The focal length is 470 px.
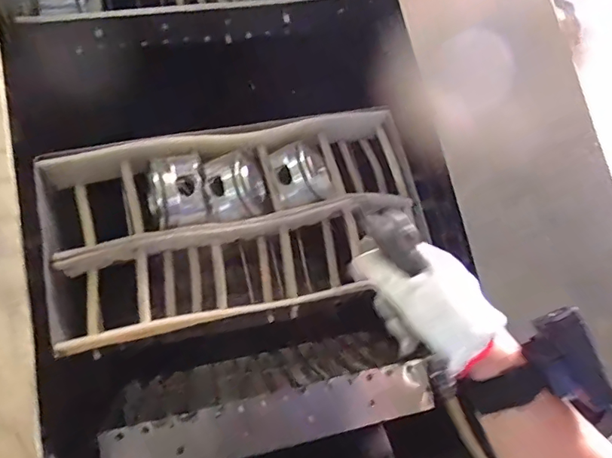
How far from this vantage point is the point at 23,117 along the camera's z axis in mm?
595

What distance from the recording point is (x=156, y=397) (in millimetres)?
770

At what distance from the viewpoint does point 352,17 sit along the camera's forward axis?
69.9cm

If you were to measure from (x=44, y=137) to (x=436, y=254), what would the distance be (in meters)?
0.52

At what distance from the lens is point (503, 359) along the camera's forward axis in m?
0.36

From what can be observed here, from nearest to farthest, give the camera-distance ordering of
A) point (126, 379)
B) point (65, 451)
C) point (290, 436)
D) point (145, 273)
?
point (145, 273), point (290, 436), point (65, 451), point (126, 379)

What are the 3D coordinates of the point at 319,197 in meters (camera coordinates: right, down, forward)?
(0.015, -0.036, 0.542)

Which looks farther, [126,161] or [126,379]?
[126,379]

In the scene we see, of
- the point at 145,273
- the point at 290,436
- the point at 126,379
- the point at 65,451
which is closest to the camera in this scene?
the point at 145,273

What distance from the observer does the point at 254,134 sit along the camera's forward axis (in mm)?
587

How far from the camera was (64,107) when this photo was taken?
619 millimetres

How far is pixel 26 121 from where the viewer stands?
1.962 ft

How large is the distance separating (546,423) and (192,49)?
613mm

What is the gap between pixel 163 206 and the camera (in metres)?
0.50

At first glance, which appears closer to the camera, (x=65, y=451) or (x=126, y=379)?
(x=65, y=451)

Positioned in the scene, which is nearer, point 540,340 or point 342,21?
point 540,340

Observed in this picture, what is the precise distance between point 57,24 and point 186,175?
0.27 m

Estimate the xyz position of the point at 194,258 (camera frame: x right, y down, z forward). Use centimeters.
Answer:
(-13.6, 3.5, 57.3)

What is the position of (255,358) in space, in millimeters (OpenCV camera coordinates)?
(-85, 219, 798)

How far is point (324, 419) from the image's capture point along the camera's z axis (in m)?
0.60

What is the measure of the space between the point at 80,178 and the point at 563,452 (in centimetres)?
53.4

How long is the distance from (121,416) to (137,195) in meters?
0.39

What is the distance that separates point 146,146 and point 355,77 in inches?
14.38
